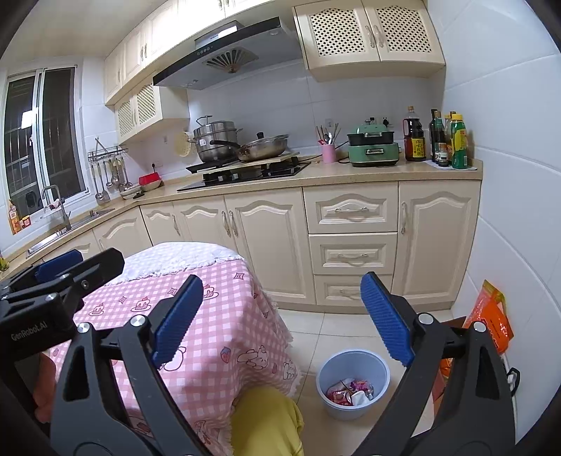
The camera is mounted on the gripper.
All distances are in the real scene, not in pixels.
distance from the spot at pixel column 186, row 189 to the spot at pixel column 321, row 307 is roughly 1063 mm
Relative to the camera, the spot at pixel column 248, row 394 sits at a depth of 344 mm.
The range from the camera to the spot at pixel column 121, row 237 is 1183 mm.
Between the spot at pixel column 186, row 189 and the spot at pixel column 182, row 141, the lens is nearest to the spot at pixel column 186, row 189.
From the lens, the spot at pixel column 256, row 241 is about 1097 mm away.
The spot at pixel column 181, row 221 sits 1231 mm from the camera.
